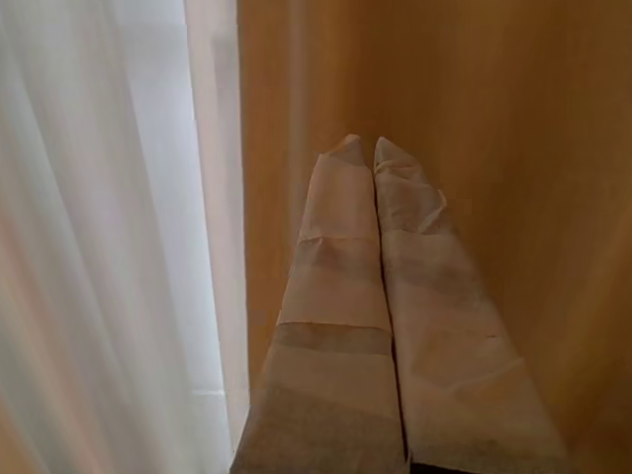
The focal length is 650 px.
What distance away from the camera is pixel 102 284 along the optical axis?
0.73 meters

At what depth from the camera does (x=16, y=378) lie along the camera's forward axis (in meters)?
0.79

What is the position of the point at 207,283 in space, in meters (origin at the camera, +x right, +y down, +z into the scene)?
(-0.128, 0.054, 0.760)

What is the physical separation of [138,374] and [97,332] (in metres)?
0.10

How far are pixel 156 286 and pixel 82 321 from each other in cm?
10.0

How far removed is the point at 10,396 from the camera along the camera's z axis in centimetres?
80.0

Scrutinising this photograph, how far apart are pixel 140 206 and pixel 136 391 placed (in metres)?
0.31

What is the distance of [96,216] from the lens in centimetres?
66.5

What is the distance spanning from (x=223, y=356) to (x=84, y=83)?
41.3cm

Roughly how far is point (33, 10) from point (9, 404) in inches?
19.98

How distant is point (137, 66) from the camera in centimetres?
57.0

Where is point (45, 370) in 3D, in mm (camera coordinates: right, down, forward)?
(-330, 162, 791)

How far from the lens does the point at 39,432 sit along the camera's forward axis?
85.9 cm

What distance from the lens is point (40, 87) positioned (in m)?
0.56

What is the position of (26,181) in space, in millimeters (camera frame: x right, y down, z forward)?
(-285, -55, 628)

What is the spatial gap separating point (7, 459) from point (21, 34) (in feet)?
1.88

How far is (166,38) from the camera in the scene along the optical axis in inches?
21.58

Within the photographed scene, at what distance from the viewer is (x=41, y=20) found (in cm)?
52.7
